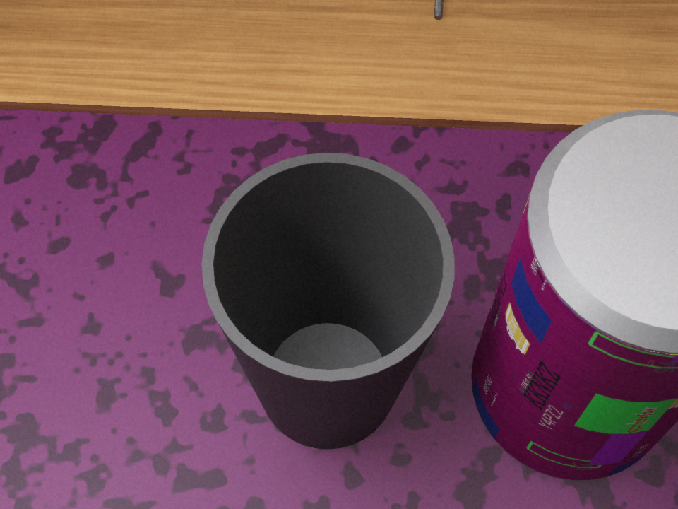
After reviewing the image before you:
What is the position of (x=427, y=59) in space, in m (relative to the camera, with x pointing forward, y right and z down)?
(0.421, 0.034, -0.075)

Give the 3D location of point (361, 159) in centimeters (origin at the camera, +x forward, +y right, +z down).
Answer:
(29.8, 0.6, -2.6)

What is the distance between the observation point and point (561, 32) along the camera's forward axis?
42.8 centimetres

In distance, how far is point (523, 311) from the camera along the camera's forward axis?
28.1 centimetres

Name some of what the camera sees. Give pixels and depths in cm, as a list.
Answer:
- cup (328, 290): 35.5 cm

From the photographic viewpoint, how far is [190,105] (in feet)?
1.35

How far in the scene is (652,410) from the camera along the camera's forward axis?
0.940ft

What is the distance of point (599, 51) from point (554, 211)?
0.606 ft

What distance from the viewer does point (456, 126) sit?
41.3 centimetres

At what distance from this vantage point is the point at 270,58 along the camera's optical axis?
42.1 centimetres

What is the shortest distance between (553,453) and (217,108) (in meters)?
0.18

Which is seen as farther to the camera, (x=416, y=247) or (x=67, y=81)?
(x=67, y=81)

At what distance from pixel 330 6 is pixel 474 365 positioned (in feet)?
0.53

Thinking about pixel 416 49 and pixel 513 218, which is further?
pixel 416 49

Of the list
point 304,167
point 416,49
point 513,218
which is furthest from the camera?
point 416,49

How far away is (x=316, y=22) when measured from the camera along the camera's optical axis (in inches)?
16.88

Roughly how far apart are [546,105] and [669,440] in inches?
5.19

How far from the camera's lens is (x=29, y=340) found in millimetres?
374
